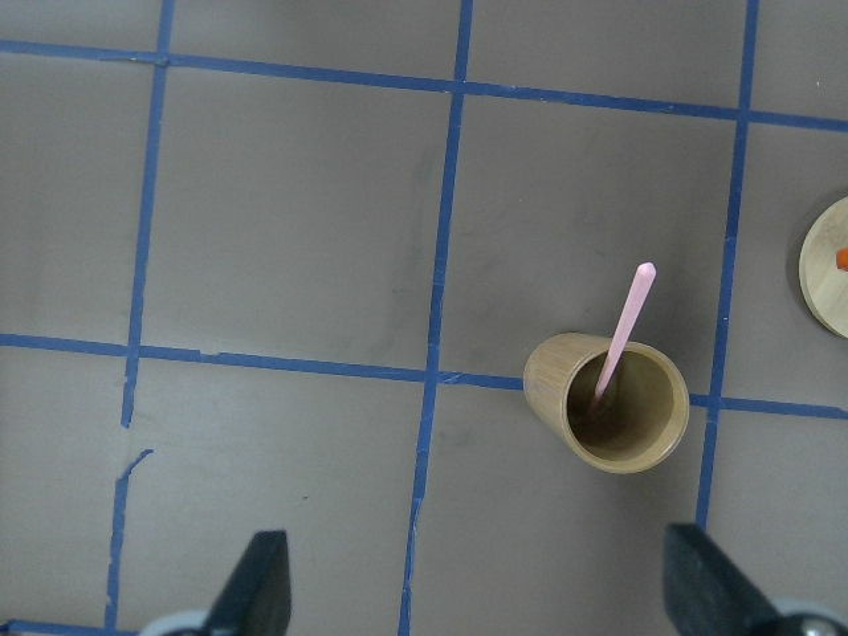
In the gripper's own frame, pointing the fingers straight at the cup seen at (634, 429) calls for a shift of 0.13 m to the right and 0.05 m down.
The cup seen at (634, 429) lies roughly 0.30 m from the fingertips.
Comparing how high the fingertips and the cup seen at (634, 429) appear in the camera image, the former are lower.
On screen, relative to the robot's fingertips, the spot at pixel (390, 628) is lower.
